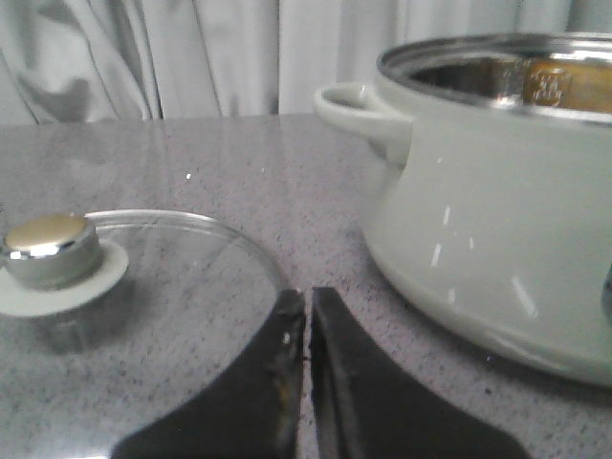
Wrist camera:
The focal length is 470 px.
> What depth does the camera see the surface at column 108, row 110 at? I need it in inches. Number only.
24.9
> What depth does the camera see the surface at column 536, row 229 at? I need it in inches. Number only.
7.3
> What depth does the camera see the surface at column 383, row 371 at? I need it in inches. Number only.
2.9
> What depth does the camera see the surface at column 453, row 348 at? I need it in inches. Number only.
10.0
> What depth does the camera see the surface at column 98, row 437 at? I need it in inches. Number only.
8.3
> What depth does the camera see the surface at column 229, row 85 at? I need it in inches. Number only.
25.4
